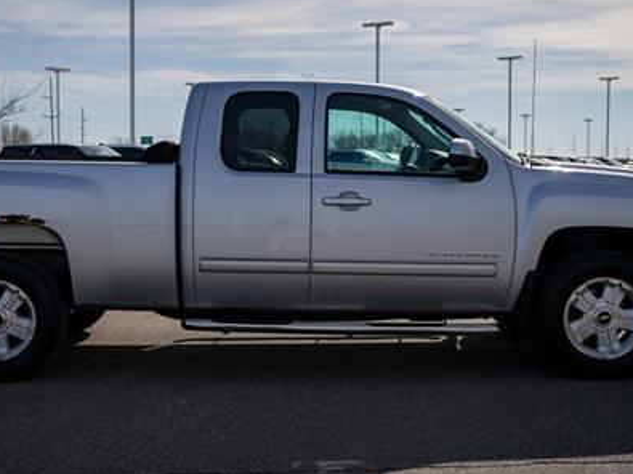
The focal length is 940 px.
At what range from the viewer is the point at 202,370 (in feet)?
22.2

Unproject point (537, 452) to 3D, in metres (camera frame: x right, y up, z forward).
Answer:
(1.14, -1.11, 4.94)

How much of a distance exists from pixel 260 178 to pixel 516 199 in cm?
174

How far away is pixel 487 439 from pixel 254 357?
2.50 meters

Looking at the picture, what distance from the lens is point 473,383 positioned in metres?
6.45

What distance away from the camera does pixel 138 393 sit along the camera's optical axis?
6.07 metres

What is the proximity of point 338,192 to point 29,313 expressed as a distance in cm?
228

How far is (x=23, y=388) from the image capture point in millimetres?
6168

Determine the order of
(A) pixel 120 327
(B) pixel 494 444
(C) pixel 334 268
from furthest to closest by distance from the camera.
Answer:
(A) pixel 120 327
(C) pixel 334 268
(B) pixel 494 444

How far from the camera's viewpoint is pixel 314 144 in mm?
6386

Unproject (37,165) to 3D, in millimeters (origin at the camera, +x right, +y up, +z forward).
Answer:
(-1921, 491, 6341)

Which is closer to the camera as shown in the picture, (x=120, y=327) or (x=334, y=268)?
(x=334, y=268)

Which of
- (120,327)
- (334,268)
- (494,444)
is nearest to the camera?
(494,444)

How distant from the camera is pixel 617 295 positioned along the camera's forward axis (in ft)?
21.6

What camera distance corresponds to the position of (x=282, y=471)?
4563mm

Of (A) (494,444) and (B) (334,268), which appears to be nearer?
(A) (494,444)

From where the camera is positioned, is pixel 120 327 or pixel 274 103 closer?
pixel 274 103

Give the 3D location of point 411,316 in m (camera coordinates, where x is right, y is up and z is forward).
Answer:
(0.66, -0.55, 6.57)

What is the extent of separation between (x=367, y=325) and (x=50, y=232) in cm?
228

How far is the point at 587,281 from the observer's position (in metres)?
6.50

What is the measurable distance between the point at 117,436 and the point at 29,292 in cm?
162

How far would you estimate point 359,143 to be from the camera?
21.3 feet

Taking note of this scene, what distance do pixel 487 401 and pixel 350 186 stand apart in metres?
1.65
